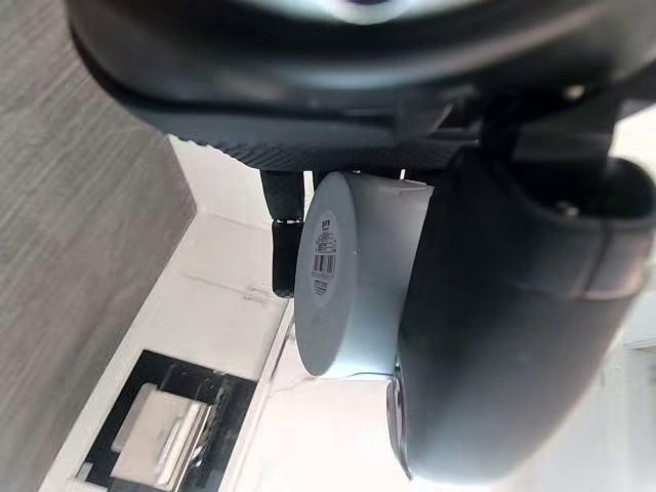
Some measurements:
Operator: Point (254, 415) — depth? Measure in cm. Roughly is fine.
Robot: About 153 centimeters.
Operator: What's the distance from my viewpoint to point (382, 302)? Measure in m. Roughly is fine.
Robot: About 0.07 meters.
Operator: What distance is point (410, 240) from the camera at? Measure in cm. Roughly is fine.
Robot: About 7 centimeters.
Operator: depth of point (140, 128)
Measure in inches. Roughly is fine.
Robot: About 50 inches.
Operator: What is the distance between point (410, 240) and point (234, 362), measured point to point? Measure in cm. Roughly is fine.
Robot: About 173 centimeters.
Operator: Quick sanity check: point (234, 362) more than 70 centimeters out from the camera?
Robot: Yes.
